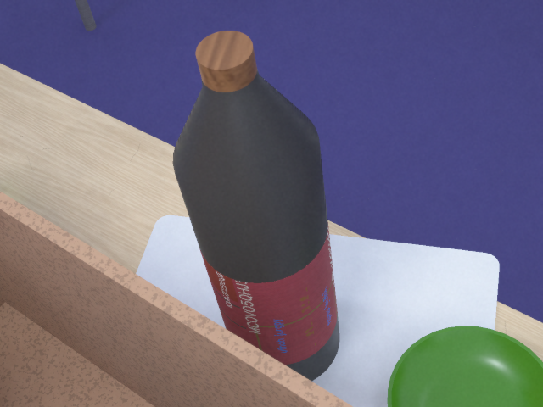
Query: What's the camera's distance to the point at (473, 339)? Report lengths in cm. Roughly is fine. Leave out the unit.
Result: 62
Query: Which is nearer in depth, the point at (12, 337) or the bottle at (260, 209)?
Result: bottle at (260, 209)
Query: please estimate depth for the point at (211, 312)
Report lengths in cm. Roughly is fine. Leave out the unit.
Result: 68
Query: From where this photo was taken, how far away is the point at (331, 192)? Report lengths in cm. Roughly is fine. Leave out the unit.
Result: 158
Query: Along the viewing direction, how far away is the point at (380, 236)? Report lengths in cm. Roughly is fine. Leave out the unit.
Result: 151
